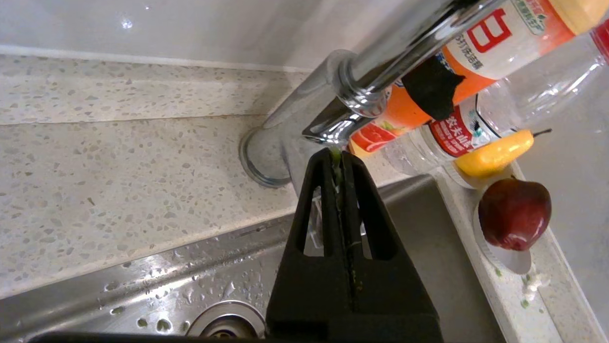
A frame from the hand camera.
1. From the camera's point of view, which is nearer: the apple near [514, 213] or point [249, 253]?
the apple near [514, 213]
